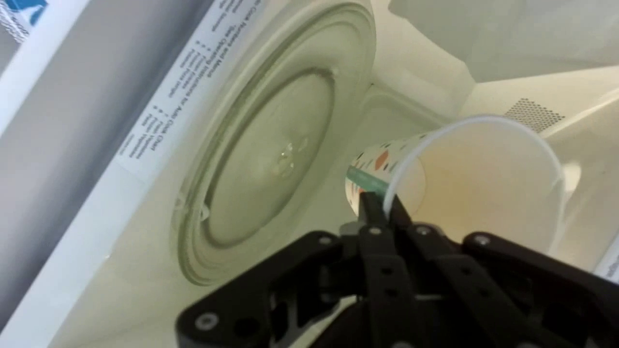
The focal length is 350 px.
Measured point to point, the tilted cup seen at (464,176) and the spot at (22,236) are 0.26 m apart.
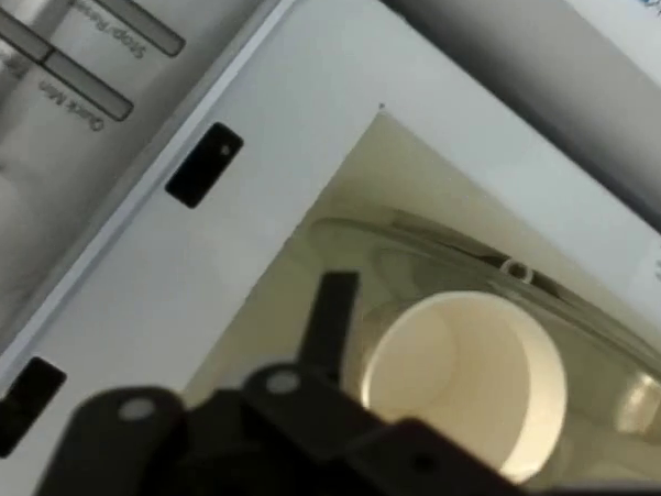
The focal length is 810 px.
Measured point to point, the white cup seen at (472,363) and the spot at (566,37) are 0.18 m apart.
